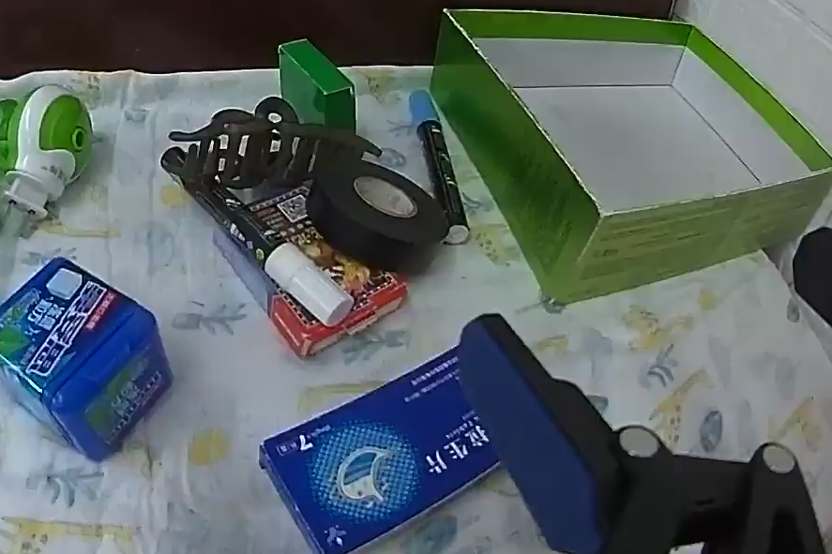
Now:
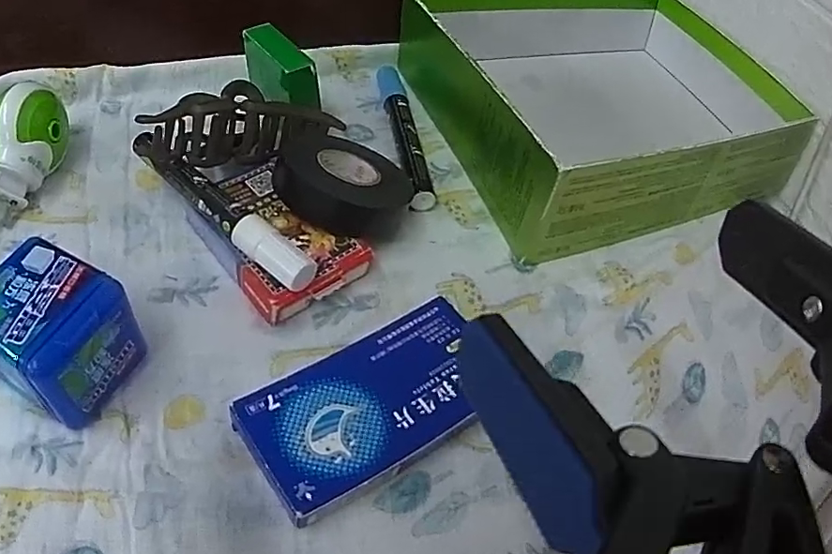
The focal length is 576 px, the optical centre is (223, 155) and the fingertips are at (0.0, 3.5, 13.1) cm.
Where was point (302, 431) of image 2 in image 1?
[334, 473]
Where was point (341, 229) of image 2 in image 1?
[376, 261]
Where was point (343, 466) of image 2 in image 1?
[374, 511]
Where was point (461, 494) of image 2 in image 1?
[486, 539]
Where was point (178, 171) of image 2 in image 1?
[209, 191]
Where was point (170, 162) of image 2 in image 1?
[201, 181]
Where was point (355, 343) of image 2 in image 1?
[388, 383]
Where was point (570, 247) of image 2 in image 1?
[598, 289]
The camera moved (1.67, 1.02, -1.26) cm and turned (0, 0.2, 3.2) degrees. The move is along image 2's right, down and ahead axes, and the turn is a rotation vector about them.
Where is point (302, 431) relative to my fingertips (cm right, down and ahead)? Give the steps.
Match in image 1: (334, 473)
Lens distortion: too large to triangulate
Depth by eye ≈ 19.7 cm
Right of the camera ≈ 3.0 cm
Down from the camera ≈ 10.4 cm
Offset = (right, down, depth) - fingertips = (3.0, 10.4, 19.7) - (0.0, 3.5, 13.1) = (3.0, 6.9, 6.6) cm
Would closing now pinch that exact spot? no
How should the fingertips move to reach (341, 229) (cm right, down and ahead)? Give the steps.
Match in image 1: (376, 261)
Lens distortion: too large to triangulate
Depth by eye ≈ 27.4 cm
Right of the camera ≈ 5.8 cm
Down from the camera ≈ 3.6 cm
Offset = (right, down, depth) - fingertips = (5.8, 3.6, 27.4) - (0.0, 3.5, 13.1) = (5.8, 0.1, 14.3) cm
Would closing now pinch that exact spot? no
